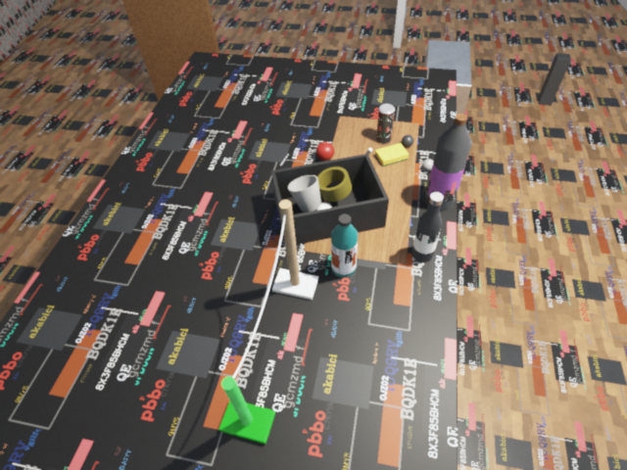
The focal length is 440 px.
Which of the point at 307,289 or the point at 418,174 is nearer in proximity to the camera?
the point at 307,289

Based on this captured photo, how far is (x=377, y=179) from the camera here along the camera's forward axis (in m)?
1.271

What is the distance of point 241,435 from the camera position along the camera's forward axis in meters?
0.944

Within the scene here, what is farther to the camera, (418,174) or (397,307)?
(418,174)

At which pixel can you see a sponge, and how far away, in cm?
(391, 155), 147.6 cm

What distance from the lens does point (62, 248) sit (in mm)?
1311

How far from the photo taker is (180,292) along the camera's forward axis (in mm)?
1197

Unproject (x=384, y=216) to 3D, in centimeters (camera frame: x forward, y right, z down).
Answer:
(127.5, 20.5, -5.2)

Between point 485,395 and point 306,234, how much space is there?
1.074m

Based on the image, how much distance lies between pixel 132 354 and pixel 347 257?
1.919ft

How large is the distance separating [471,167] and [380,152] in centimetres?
130.9

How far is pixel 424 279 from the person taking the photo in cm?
119.2

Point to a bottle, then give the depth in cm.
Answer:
[344,248], 110.5 cm

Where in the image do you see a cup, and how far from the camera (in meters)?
(306, 196), 1.225 meters

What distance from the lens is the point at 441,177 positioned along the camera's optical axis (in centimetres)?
124.8

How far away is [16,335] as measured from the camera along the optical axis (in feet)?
3.717

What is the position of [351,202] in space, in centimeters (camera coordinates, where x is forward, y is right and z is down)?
(138.0, 11.8, -10.3)

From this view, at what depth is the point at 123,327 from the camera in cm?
113.5

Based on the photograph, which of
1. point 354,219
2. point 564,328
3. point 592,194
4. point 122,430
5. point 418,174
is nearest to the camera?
point 122,430

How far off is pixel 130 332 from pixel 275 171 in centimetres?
59.1
